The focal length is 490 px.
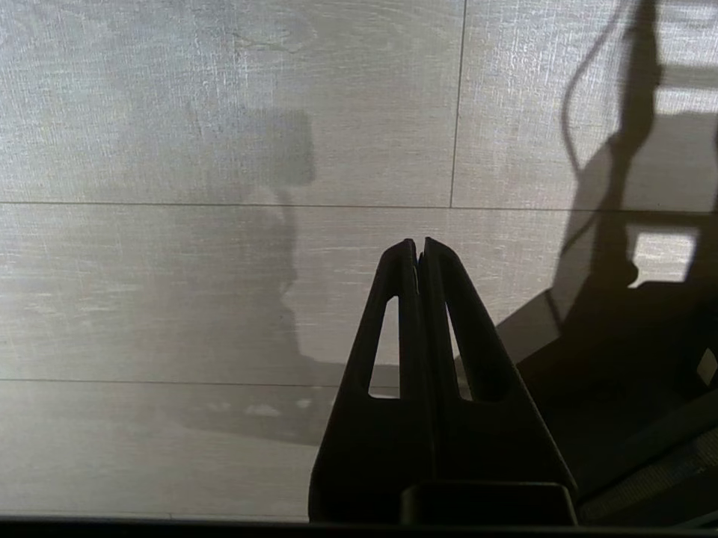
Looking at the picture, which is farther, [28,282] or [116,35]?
[28,282]

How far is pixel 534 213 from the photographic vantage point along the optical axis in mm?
426

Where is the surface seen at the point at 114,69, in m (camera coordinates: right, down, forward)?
(-0.196, -0.160, 0.396)

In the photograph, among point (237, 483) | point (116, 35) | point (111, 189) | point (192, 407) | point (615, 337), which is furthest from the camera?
point (237, 483)

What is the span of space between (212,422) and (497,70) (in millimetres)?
454

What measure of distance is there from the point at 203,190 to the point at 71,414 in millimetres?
316

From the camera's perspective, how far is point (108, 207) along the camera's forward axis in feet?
1.453

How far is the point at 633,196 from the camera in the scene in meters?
0.415

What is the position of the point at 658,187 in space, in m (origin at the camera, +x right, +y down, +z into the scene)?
(0.260, -0.071, 0.411)

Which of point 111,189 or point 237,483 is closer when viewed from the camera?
point 111,189

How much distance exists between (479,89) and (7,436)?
63.0 centimetres

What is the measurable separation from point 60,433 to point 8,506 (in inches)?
6.07

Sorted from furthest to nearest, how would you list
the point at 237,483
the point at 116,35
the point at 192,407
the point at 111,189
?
the point at 237,483
the point at 192,407
the point at 111,189
the point at 116,35

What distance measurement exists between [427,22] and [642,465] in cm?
34.6

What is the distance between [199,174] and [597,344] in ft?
1.347

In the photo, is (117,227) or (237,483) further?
(237,483)

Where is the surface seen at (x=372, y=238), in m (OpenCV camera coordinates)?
(0.013, -0.028, 0.442)

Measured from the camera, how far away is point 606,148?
1.313 feet

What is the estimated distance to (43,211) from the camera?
1.472ft

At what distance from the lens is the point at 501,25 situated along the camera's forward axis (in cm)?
36.8

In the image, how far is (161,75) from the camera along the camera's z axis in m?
0.396

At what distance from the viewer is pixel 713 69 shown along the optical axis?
1.217 feet

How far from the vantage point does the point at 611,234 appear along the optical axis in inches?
16.91
